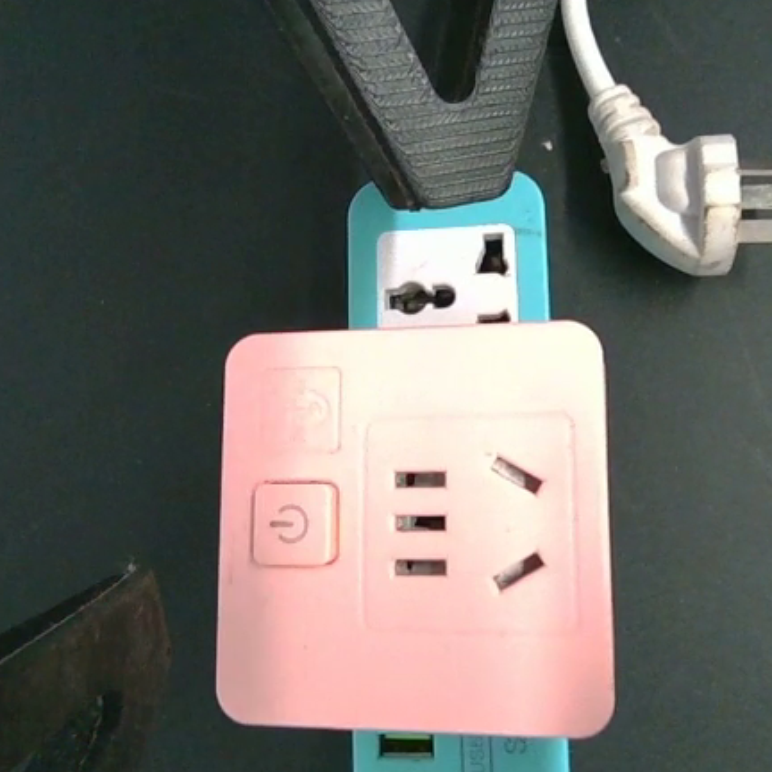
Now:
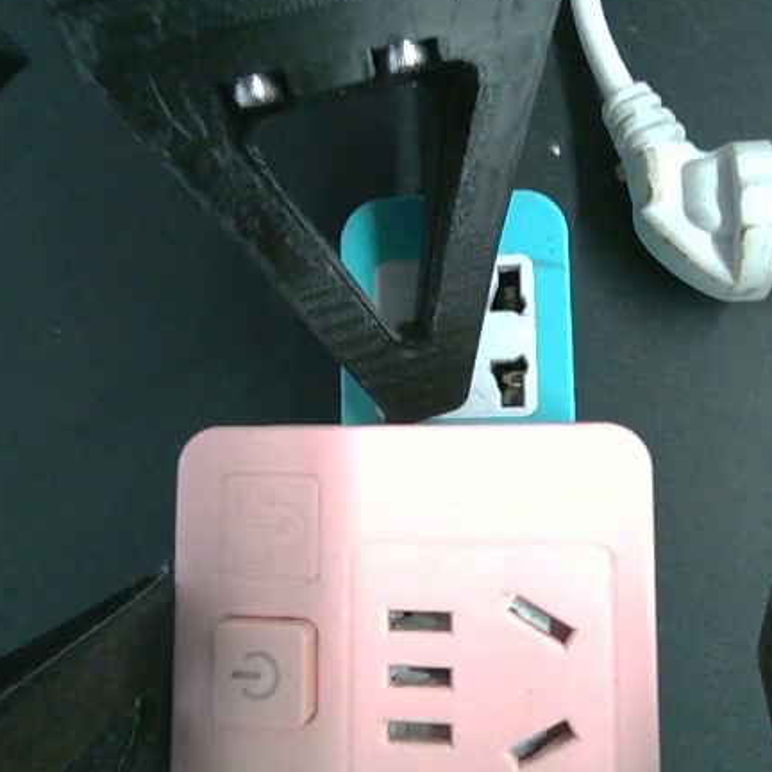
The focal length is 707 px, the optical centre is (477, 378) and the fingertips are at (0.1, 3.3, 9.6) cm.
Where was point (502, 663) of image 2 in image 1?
[485, 509]
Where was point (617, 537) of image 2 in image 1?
[575, 407]
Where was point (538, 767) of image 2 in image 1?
[515, 590]
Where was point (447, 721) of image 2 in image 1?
[442, 557]
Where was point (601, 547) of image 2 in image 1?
[563, 416]
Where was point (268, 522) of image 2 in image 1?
[299, 406]
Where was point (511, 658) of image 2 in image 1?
[493, 505]
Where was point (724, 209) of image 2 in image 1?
[691, 193]
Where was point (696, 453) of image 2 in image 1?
[670, 412]
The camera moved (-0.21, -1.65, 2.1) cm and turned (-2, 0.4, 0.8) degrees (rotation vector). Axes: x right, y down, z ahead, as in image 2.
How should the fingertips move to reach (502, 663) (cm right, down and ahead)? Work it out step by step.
Match in image 1: (485, 509)
Lens distortion: small
Without the rotation = (485, 509) rotated by (2, -0.4, -0.8) degrees = (482, 484)
Shift in y = 484 - 663 = -179 px
Pixels from centre = 484 - 378 = 106 px
Depth = (focal length × move down - pixels from centre × move ahead) / shift = (707 × (-1.65) - 106 × 2.1) / (-179) = (-1166.55 - 222.6) / (-179) = -1389.15 / (-179) = 7.8 cm
Right of the camera = (x - centre x) × depth / focal length = (502 - 477) × 7.8 / 707 = 0.3 cm
Down from the camera = (y - centre y) × depth / focal length = (663 - 378) × 7.8 / 707 = 3.1 cm
Offset = (right, down, depth) - fingertips = (0.3, 3.1, 7.8) - (0.1, 3.3, 9.6) = (0.2, -0.2, -1.8) cm
Between the fingers? yes
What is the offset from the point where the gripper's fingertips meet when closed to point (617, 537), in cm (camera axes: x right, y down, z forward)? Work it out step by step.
Match in image 1: (575, 407)
Lens distortion: small
Without the rotation = (575, 407) rotated by (2, -0.4, -0.8) degrees = (570, 381)
Shift in y = 381 - 537 = -156 px
Pixels from centre = 381 - 378 = 3 px
Depth = (focal length × move down - pixels from centre × move ahead) / shift = (707 × (-1.65) - 3 × 2.1) / (-156) = (-1166.55 - 6.3) / (-156) = -1172.85 / (-156) = 7.5 cm
Right of the camera = (x - centre x) × depth / focal length = (617 - 477) × 7.5 / 707 = 1.5 cm
Down from the camera = (y - centre y) × depth / focal length = (537 - 378) × 7.5 / 707 = 1.7 cm
Offset = (right, down, depth) - fingertips = (1.5, 1.7, 7.5) - (0.1, 3.3, 9.6) = (1.4, -1.6, -2.1) cm
Between the fingers? no
